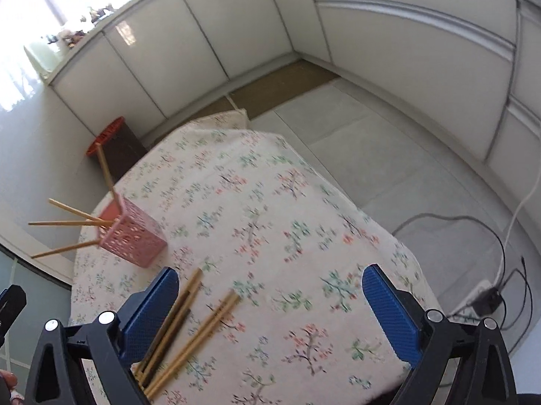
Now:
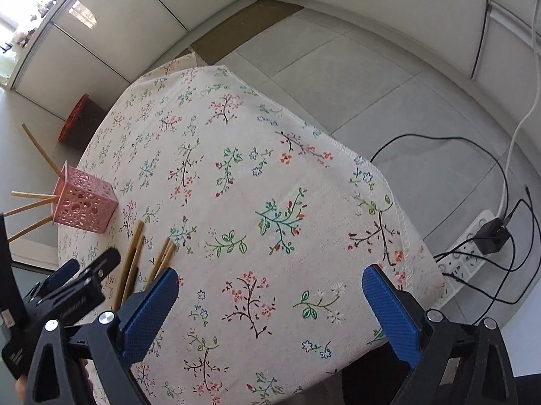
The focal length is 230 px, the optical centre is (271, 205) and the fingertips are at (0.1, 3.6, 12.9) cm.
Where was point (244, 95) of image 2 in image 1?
[306, 172]
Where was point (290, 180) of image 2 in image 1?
[350, 256]
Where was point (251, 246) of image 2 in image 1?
[316, 305]
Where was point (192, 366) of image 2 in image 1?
[242, 399]
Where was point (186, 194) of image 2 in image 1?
[253, 254]
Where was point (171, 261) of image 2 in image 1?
[233, 309]
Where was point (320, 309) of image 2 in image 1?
[367, 353]
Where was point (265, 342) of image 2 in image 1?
[319, 379]
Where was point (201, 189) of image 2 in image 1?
[269, 252]
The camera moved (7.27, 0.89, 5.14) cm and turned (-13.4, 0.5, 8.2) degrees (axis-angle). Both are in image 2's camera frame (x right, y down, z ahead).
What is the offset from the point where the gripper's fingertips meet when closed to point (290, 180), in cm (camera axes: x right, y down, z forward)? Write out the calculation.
Same point in image 1: (350, 256)
Lens distortion: too large to triangulate
Estimated depth ≈ 19.3 cm
Right of the camera = (x − centre x) × depth ÷ focal length = (290 − 271) × 19.3 ÷ 230 = 1.6 cm
Down from the camera = (y − centre y) × depth ÷ focal length = (180 − 205) × 19.3 ÷ 230 = -2.1 cm
From the fingertips = (right, down, depth) − fingertips = (1.6, -2.1, 19.3) − (0.1, 3.6, 12.9) = (1.5, -5.7, 6.4) cm
Would closing now pinch that exact spot? no
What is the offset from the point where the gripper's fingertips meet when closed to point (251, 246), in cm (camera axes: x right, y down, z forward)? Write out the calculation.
Same point in image 1: (316, 305)
Lens distortion: too large to triangulate
Estimated depth ≈ 19.2 cm
Right of the camera = (x − centre x) × depth ÷ focal length = (251 − 271) × 19.2 ÷ 230 = -1.7 cm
Down from the camera = (y − centre y) × depth ÷ focal length = (246 − 205) × 19.2 ÷ 230 = 3.4 cm
From the fingertips = (right, down, depth) − fingertips = (-1.7, 3.4, 19.2) − (0.1, 3.6, 12.9) = (-1.8, -0.2, 6.3) cm
Would closing now pinch that exact spot? no
